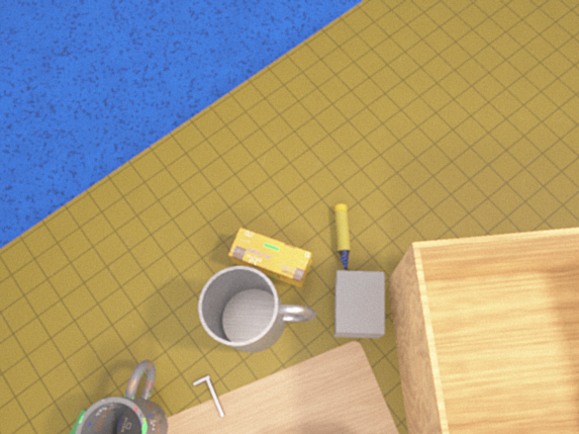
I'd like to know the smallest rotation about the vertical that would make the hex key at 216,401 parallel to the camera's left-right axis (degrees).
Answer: 65 degrees
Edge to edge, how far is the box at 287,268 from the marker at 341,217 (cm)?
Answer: 3.3 centimetres
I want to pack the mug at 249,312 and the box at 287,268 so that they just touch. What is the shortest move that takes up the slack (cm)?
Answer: 1.7 centimetres
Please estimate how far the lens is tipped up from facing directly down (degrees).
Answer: 20 degrees
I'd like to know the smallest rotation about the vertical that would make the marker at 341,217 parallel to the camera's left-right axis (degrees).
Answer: 87 degrees
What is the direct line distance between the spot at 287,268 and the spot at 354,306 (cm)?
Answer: 8.8 centimetres
